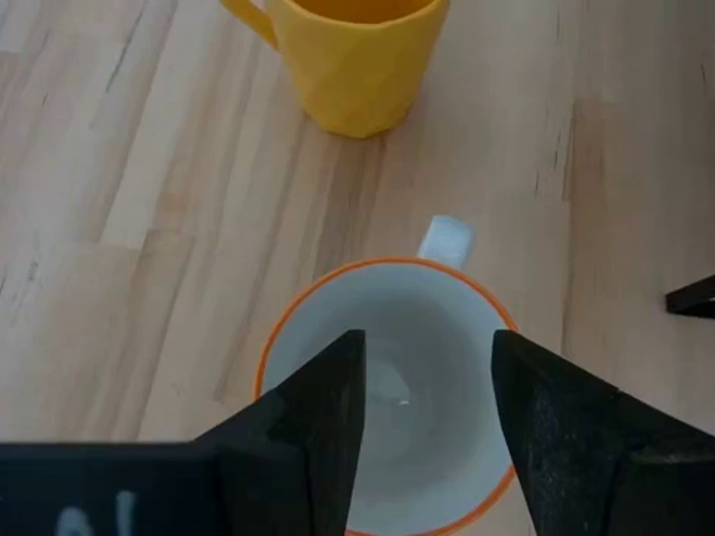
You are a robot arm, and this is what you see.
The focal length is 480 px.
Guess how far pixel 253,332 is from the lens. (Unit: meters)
Estimated at 0.256 m.
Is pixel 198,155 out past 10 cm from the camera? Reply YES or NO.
YES
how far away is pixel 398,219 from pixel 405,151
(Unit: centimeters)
They're about 4.4 cm apart.
